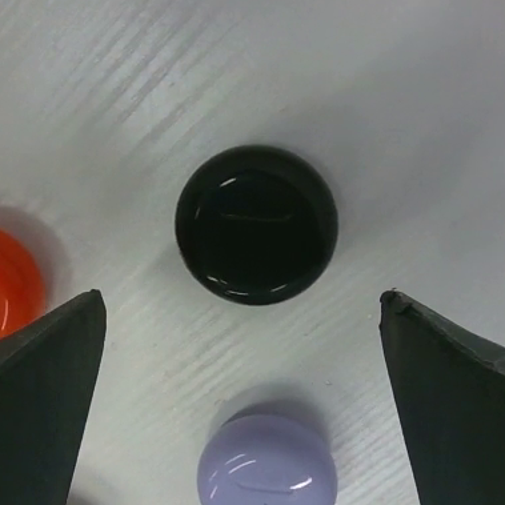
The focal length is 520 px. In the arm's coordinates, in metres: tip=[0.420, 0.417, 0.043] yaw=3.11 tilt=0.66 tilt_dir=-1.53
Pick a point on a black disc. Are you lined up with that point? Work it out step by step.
Black disc: at (255, 211)
Going straight down, the gripper lands at: (242, 293)
Offset right in the picture ~ 0.003 m
Offset up in the picture ~ 0.025 m
Picture right, in the arm's axes = (cos(yaw), sin(yaw)) = (cos(3.11), sin(3.11)) = (-1.000, 0.032)
Picture up, in the arm's axes = (-sin(yaw), cos(yaw)) = (-0.032, -1.000)
Move = offset right * picture right + offset up * picture up = 0.003 * (-1.000, 0.032) + 0.025 * (-0.032, -1.000) = (-0.004, -0.025) m
Goal = tip + move = (0.420, 0.417) + (-0.004, -0.025) = (0.416, 0.392) m
Length of the move = sqrt((-0.004)**2 + (-0.025)**2) = 0.025 m
Lined up (within 0.02 m)? 0.025 >= 0.02, so no
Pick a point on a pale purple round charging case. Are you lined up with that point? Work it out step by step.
Pale purple round charging case: at (267, 471)
Going straight down, the gripper lands at: (242, 293)
Offset right in the picture ~ 0.008 m
Offset up in the picture ~ -0.062 m
Picture right, in the arm's axes = (cos(yaw), sin(yaw)) = (cos(3.11), sin(3.11)) = (-1.000, 0.032)
Picture up, in the arm's axes = (-sin(yaw), cos(yaw)) = (-0.032, -1.000)
Move = offset right * picture right + offset up * picture up = 0.008 * (-1.000, 0.032) + (-0.062) * (-0.032, -1.000) = (-0.006, 0.062) m
Goal = tip + move = (0.420, 0.417) + (-0.006, 0.062) = (0.414, 0.479) m
Length of the move = sqrt((-0.006)**2 + 0.062**2) = 0.062 m
Lined up (within 0.02 m)? 0.062 >= 0.02, so no
